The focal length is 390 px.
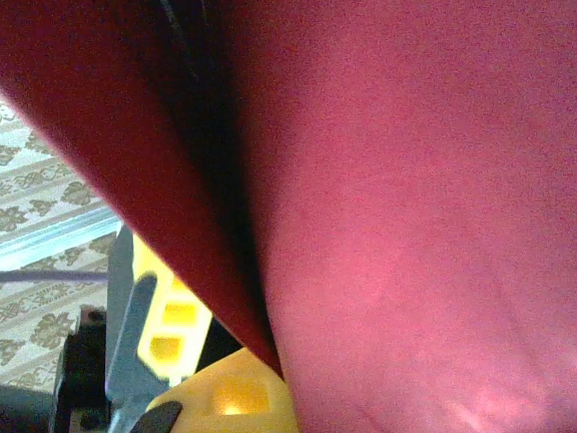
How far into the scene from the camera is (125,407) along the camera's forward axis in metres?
0.119

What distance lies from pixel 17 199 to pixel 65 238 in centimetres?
12.1

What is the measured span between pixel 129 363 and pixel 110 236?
2.578 feet

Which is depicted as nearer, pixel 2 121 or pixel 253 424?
pixel 253 424

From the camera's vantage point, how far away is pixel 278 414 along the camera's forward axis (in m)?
0.062

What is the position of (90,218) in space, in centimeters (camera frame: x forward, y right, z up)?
(82.0, -41.0, -0.3)

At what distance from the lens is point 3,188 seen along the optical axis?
683 mm

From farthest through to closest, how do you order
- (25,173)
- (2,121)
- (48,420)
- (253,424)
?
(25,173) → (2,121) → (48,420) → (253,424)

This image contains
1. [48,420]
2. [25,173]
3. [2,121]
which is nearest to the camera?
[48,420]

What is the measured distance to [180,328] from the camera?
11.6 cm

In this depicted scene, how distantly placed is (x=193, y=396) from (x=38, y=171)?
2.498ft

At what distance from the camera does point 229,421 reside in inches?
2.36

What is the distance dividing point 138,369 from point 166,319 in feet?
0.058

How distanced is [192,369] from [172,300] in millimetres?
24

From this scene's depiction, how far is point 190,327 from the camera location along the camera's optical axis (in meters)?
0.116

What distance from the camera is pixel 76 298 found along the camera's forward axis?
2.461 ft

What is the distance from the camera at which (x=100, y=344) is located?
152 mm

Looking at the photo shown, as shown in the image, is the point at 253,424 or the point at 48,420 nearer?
the point at 253,424

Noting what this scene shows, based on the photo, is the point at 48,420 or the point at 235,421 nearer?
the point at 235,421

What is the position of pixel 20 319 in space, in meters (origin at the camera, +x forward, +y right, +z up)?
(0.721, -0.487, -0.186)

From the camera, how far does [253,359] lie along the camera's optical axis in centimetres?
8.0

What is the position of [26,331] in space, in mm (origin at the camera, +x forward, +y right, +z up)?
(710, -468, -205)
